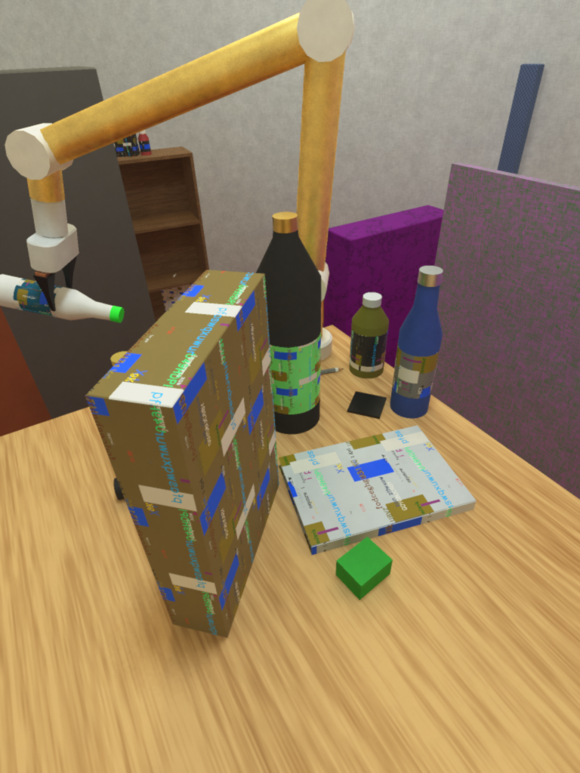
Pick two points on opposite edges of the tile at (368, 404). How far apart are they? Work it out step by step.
Real size ≈ 5.2 cm
Edges: (351, 401), (383, 408)
Apparent size = sqrt((383 - 351)^2 + (408 - 401)^2) = 33 px
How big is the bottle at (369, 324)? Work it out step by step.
Real size ≈ 14.9 cm
Edges: (365, 378), (372, 292)
Apparent size = sqrt((372 - 365)^2 + (378 - 292)^2) = 86 px
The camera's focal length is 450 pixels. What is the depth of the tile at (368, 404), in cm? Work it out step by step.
Depth = focal length * real size / apparent size = 450 * 5.2 / 33 = 70.9 cm
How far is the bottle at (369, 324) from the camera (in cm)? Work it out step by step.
Depth = focal length * real size / apparent size = 450 * 14.9 / 86 = 78.0 cm
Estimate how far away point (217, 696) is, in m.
0.414
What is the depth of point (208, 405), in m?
0.332
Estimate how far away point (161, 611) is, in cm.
47.8
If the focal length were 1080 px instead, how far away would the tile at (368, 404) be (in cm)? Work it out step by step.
Depth = focal length * real size / apparent size = 1080 * 5.2 / 33 = 170.2 cm
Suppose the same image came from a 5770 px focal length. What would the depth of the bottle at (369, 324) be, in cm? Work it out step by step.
Depth = focal length * real size / apparent size = 5770 * 14.9 / 86 = 999.7 cm
